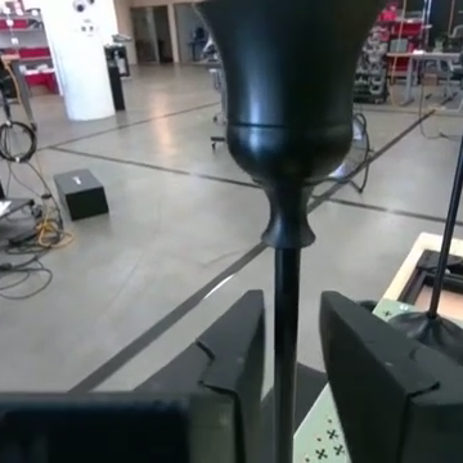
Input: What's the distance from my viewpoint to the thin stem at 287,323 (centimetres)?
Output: 9.8 centimeters
